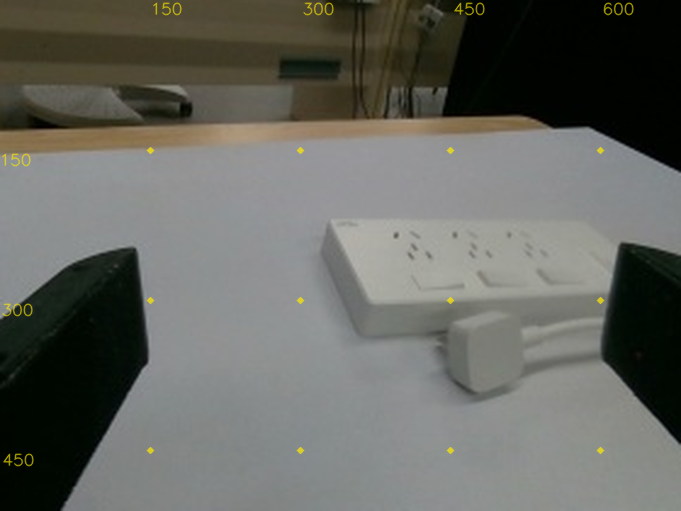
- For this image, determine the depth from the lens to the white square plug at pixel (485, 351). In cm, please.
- Approximately 26 centimeters.
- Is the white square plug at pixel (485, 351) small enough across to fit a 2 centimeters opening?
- No.
